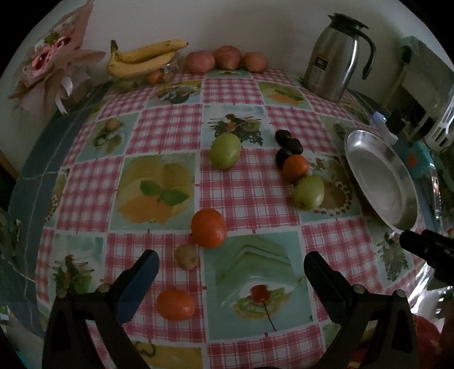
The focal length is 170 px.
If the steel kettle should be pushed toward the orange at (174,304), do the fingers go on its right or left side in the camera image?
right

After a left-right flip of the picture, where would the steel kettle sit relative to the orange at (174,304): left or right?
left

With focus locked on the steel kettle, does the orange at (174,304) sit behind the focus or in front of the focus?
in front of the focus

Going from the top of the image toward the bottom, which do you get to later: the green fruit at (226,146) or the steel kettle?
the green fruit

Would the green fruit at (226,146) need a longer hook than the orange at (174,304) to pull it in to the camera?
yes

